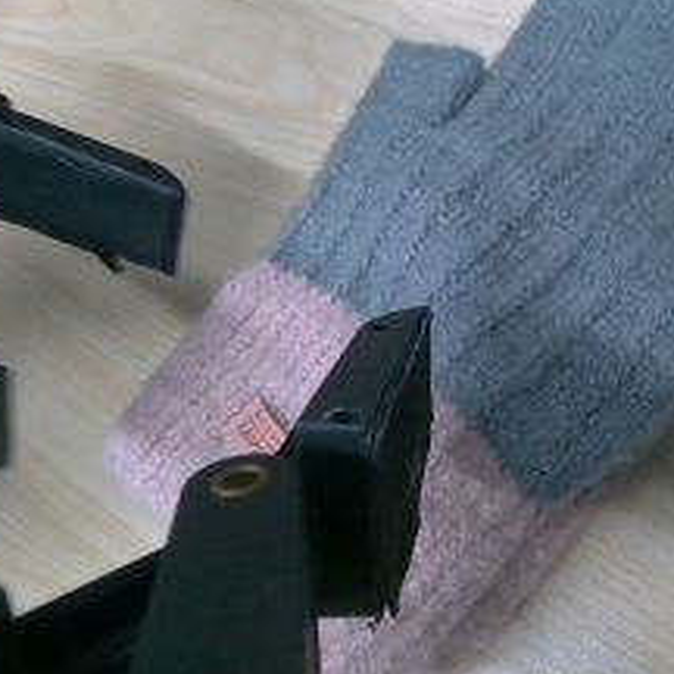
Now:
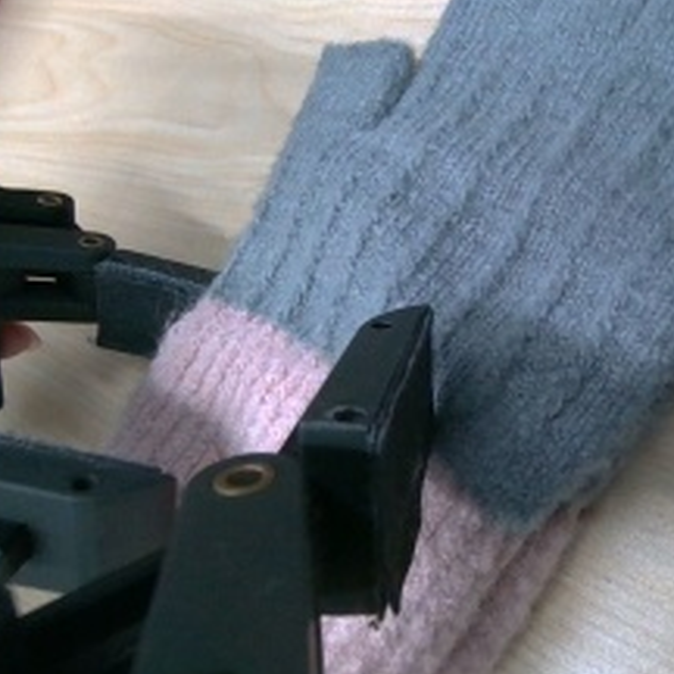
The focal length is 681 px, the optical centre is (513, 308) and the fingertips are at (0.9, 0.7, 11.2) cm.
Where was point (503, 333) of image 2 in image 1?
[548, 332]
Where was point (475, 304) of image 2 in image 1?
[525, 301]
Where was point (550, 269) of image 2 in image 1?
[596, 286]
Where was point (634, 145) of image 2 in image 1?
out of view
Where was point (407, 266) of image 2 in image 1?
[468, 255]
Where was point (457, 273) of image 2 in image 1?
[510, 271]
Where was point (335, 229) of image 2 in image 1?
[399, 214]
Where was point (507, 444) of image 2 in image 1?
[548, 432]
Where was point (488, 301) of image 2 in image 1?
[535, 302]
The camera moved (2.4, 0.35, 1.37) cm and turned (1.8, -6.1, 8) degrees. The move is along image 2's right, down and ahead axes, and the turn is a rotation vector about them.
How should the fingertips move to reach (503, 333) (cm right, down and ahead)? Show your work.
Same point in image 1: (548, 332)
Lens distortion: small
With the camera's turn undone = (548, 332) rotated by (-1.8, 6.1, -8) degrees = (626, 344)
Parallax in x = 626 - 503 = 123 px
Pixels from centre = 626 - 513 = 113 px
Depth = (focal length × move right - pixels from centre × move ahead) / parallax = (681 × 2.4 - 113 × 1.37) / 123 = (1634.4 - 154.81) / 123 = 1479.59 / 123 = 12.0 cm
Right of the camera = (x - centre x) × depth / focal length = (503 - 513) × 12.0 / 681 = -0.2 cm
Down from the camera = (y - centre y) × depth / focal length = (333 - 308) × 12.0 / 681 = 0.4 cm
From the fingertips = (right, down, depth) - fingertips = (-0.2, 0.4, 12.0) - (0.9, 0.7, 11.2) = (-1.1, -0.3, 0.8) cm
Would the fingertips close on that exact spot? maybe
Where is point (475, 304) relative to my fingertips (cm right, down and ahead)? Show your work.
Same point in image 1: (525, 301)
Lens distortion: small
With the camera's turn undone = (525, 301) rotated by (-1.8, 6.1, -8) degrees = (598, 316)
Parallax in x = 598 - 475 = 123 px
Pixels from centre = 598 - 513 = 85 px
Depth = (focal length × move right - pixels from centre × move ahead) / parallax = (681 × 2.4 - 85 × 1.37) / 123 = (1634.4 - 116.45) / 123 = 1517.95 / 123 = 12.3 cm
Right of the camera = (x - centre x) × depth / focal length = (475 - 513) × 12.3 / 681 = -0.7 cm
Down from the camera = (y - centre y) × depth / focal length = (304 - 308) × 12.3 / 681 = -0.1 cm
From the fingertips = (right, down, depth) - fingertips = (-0.7, -0.1, 12.3) - (0.9, 0.7, 11.2) = (-1.6, -0.8, 1.1) cm
Would the fingertips close on that exact spot? maybe
